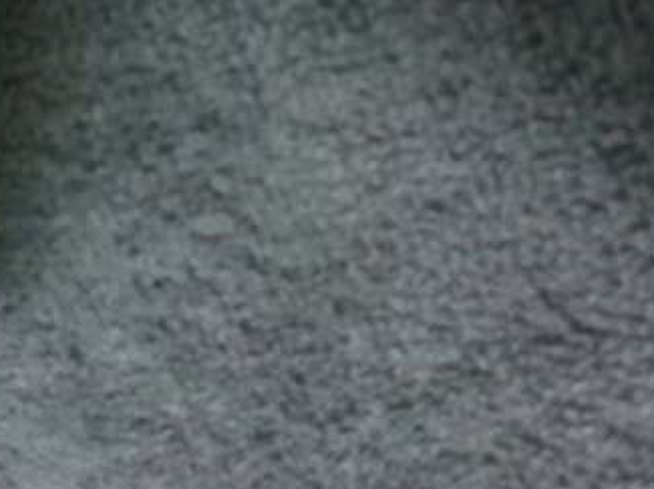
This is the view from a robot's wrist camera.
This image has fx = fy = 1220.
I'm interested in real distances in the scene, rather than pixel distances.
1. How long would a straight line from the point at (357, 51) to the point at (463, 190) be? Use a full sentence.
The estimated distance from the point at (463, 190) to the point at (357, 51) is 0.017 m.
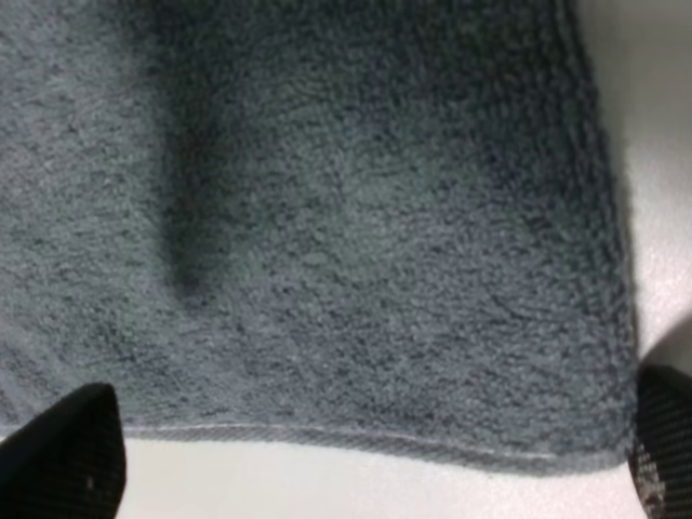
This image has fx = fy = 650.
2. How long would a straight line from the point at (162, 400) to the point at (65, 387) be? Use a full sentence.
The estimated distance from the point at (65, 387) to the point at (162, 400) is 0.031 m.
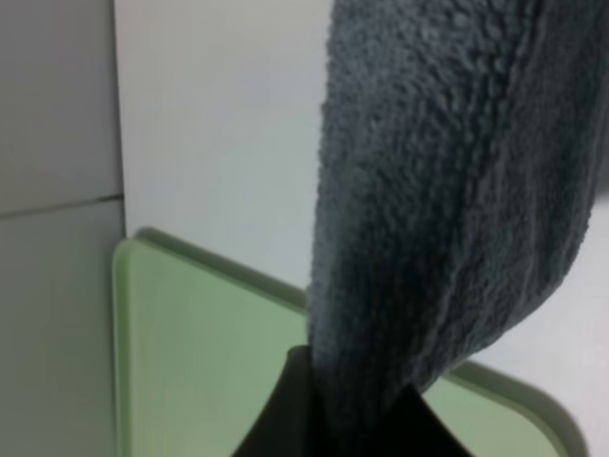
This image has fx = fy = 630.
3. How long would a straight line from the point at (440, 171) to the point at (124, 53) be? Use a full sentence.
The estimated distance from the point at (124, 53) to the point at (440, 171) is 0.426 m.
